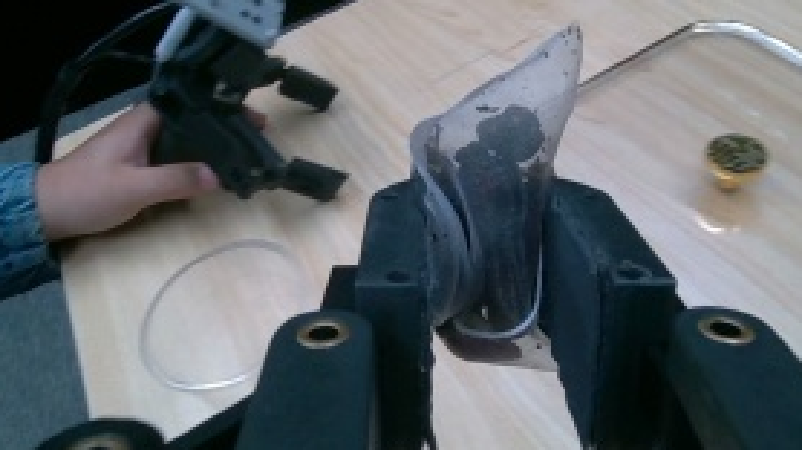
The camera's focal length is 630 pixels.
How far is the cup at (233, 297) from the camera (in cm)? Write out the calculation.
True size ≈ 10.4 cm
Edge pixels: (164, 386), (277, 243)
Size in the image = √((277 − 164)² + (386 − 243)²) = 182 px
Depth = focal length × true size ÷ size in the image = 630 × 10.4 ÷ 182 = 36.0 cm
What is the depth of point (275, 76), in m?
0.449
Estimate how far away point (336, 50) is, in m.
0.538
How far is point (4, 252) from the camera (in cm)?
38.2
